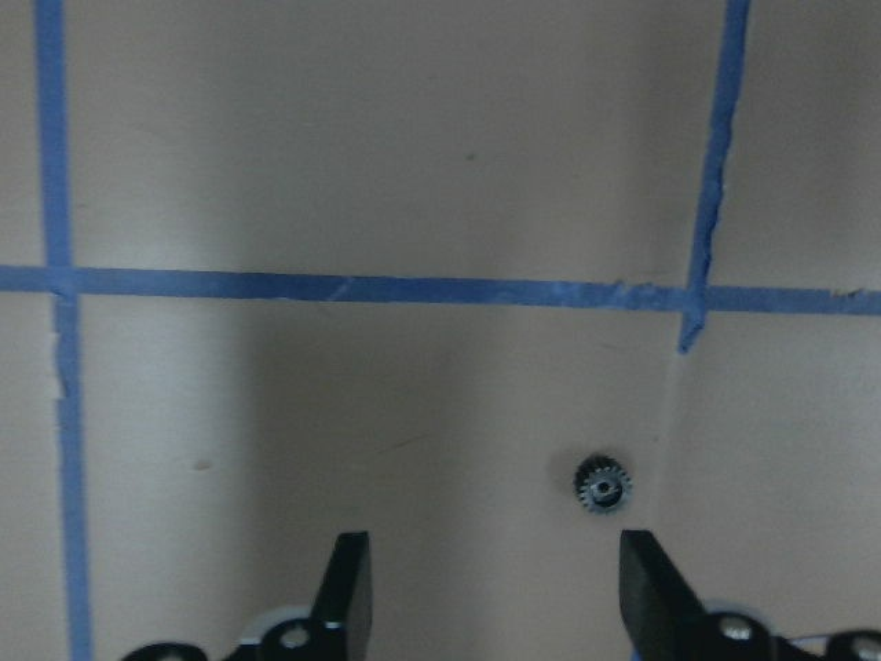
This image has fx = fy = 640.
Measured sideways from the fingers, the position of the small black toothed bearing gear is 5.3 centimetres to the right.
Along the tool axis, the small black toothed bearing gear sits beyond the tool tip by 10.3 centimetres.
